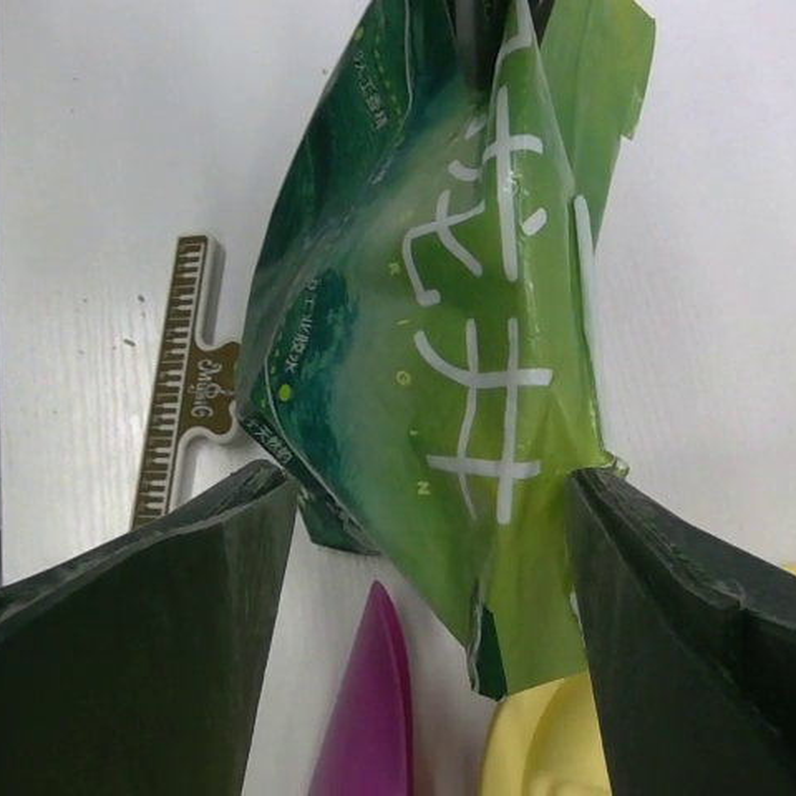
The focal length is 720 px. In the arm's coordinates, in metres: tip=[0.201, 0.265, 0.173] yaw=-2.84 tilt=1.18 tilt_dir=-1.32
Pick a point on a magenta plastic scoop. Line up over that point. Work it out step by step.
Magenta plastic scoop: pixel (364, 758)
Where the gripper would land: (417, 496)
Error right in the image ≈ -0.005 m
Error up in the image ≈ -0.077 m
Image right, in the arm's axes = (cos(yaw), sin(yaw)) = (cos(-2.84), sin(-2.84)) = (-0.955, -0.297)
Image up, in the arm's axes = (-sin(yaw), cos(yaw)) = (0.297, -0.955)
Move = error right * image right + error up * image up = -0.005 * (-0.955, -0.297) + (-0.077) * (0.297, -0.955) = (-0.018, 0.075) m
New position = tip + move = (0.201, 0.265) + (-0.018, 0.075) = (0.183, 0.340) m
Length of the move = sqrt((-0.018)^2 + 0.075^2) = 0.077 m
Lined up before moving (within 0.02 m)? 0.077 >= 0.02, so no
